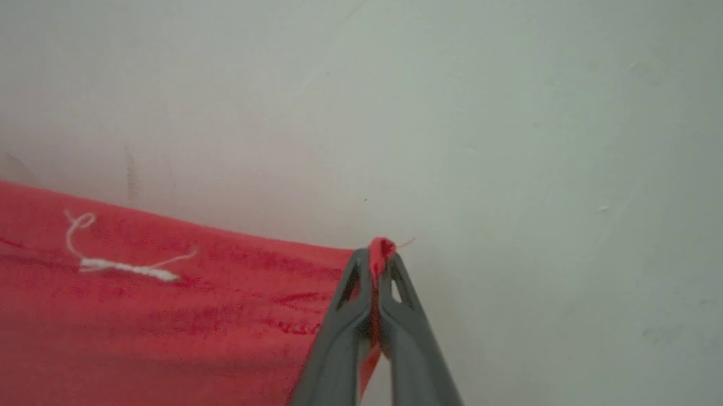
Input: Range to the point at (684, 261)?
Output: around 15 cm
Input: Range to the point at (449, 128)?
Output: around 13 cm
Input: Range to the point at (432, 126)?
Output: around 13 cm
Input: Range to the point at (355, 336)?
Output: around 7 cm
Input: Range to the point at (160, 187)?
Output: around 16 cm
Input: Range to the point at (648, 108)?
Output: around 12 cm
